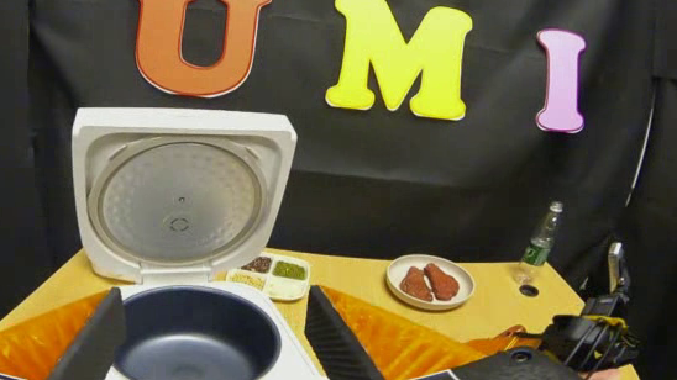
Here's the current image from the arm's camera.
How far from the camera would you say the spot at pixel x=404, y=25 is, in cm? ~83.3 centimeters
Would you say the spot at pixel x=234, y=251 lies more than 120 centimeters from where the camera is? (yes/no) no
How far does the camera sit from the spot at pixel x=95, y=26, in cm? ~66.7 centimeters
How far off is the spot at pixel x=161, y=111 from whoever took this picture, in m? ~0.335 meters
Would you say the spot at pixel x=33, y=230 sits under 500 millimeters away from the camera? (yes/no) no
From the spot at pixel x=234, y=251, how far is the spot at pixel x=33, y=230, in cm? ~65.9 centimeters
